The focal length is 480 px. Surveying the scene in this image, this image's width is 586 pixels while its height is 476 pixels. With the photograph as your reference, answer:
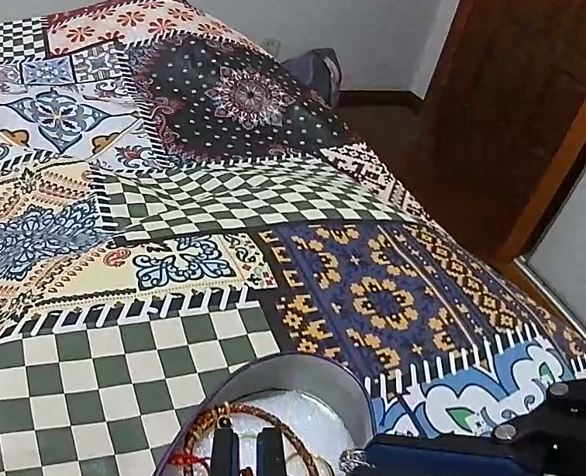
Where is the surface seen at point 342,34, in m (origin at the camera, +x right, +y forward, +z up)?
(0.207, 1.776, 0.818)

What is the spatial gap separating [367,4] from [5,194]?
1.732 meters

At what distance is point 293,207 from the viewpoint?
1.073 feet

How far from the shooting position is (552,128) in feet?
5.204

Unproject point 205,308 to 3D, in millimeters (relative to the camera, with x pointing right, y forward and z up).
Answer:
(-42, 225, -34)

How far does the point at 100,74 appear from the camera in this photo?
1.816 ft

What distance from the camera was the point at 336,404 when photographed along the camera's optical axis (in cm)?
18.1

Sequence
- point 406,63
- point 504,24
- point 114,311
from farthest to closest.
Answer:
point 406,63 → point 504,24 → point 114,311

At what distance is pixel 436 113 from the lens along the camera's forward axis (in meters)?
2.085

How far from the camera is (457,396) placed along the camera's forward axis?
0.229 meters

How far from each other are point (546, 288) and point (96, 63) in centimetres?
118.3

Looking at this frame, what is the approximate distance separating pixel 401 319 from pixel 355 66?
1.862 metres

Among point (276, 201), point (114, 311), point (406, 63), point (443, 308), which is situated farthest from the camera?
point (406, 63)

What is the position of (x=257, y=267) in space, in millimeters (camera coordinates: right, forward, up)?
(-19, 257, -16)

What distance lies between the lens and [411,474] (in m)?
0.124

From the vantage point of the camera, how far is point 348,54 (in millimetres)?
1869

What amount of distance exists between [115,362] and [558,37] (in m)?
1.876

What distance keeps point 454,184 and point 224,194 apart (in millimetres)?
1601

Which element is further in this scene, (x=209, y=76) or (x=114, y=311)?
(x=209, y=76)

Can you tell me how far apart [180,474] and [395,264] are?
0.204 meters

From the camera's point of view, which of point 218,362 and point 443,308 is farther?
point 443,308

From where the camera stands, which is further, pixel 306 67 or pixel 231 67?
pixel 306 67

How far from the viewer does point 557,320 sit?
0.312 meters
